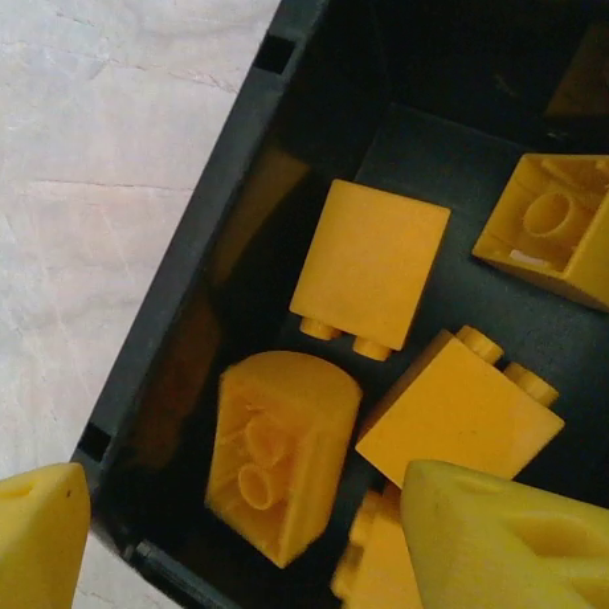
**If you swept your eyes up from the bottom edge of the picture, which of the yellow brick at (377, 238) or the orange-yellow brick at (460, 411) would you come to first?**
the orange-yellow brick

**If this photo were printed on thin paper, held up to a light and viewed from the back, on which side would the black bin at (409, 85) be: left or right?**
left

